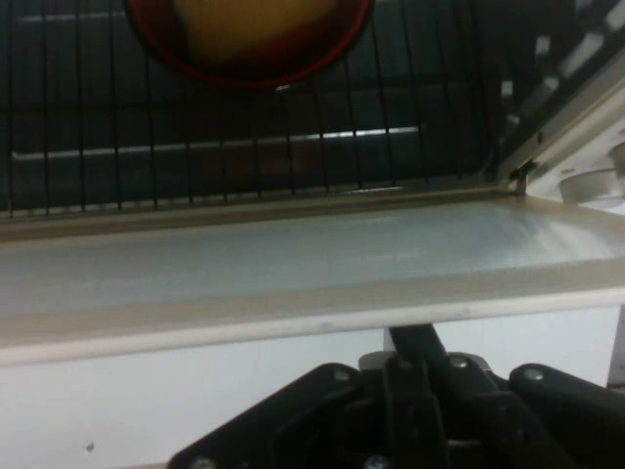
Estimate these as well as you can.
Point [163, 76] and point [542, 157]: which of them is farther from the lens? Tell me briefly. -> Out of point [163, 76] and point [542, 157], the one further from the camera is point [163, 76].
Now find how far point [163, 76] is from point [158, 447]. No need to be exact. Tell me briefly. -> The vector from point [158, 447] to point [163, 76] has a length of 26 centimetres.
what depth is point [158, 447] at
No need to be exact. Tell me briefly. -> The range from the camera to point [158, 447] is 42 centimetres.
